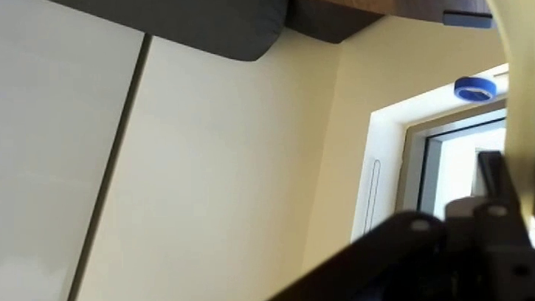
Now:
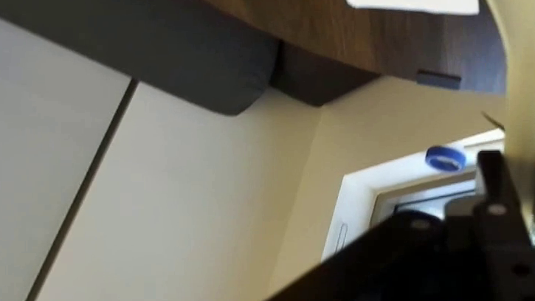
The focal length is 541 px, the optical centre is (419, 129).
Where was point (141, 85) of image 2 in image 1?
[155, 39]
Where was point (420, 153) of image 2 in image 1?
[448, 85]
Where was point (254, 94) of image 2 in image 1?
[270, 38]
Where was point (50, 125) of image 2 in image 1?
[72, 89]
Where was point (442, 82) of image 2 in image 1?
[471, 22]
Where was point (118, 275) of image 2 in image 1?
[163, 229]
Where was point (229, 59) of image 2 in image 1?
[239, 3]
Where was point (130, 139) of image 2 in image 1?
[153, 94]
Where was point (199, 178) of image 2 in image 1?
[227, 128]
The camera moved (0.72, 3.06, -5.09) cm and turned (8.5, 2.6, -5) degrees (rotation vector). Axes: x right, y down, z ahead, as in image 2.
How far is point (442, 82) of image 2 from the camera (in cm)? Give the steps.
In image 1: (471, 22)
Lens distortion: small
Without the rotation = (471, 22) rotated by (-8.5, -2.6, 5) degrees = (451, 107)
Disparity in y = 107 − 82 = 25 px
Pixels from centre = 107 − 129 = -22 px
Depth = (focal length × move down − pixels from centre × move ahead) ÷ disparity = (541 × 3.06 − (-22) × (-5.09)) ÷ 25 = (1655.46 − 111.98) ÷ 25 = 1543.48 ÷ 25 = 61.7 cm
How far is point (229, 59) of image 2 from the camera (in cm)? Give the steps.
In image 1: (239, 3)
Lens distortion: small
Without the rotation = (239, 3) rotated by (-8.5, -2.6, 5) degrees = (224, 68)
Disparity in y = 68 − 59 = 9 px, too small to triangulate
Depth by eye ≈ 147.8 cm
